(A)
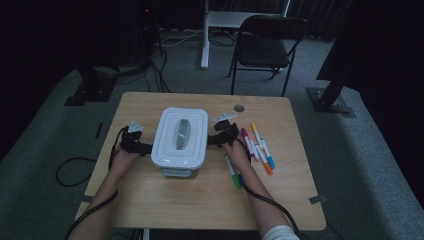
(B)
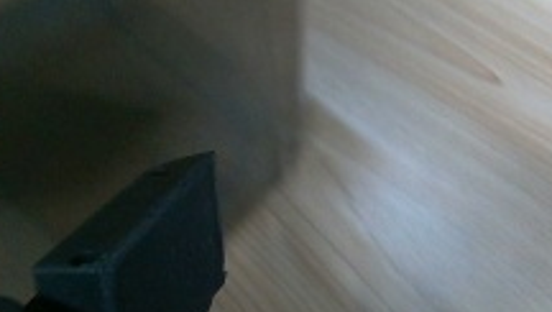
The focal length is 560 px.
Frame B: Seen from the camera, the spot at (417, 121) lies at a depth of 16.9 centimeters.
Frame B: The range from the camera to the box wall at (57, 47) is 20.4 centimeters.
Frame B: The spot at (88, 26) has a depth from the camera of 20.7 centimeters.
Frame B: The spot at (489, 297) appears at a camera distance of 13.9 centimeters.
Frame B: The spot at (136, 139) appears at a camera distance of 18.0 centimeters.
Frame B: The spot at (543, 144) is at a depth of 15.8 centimeters.
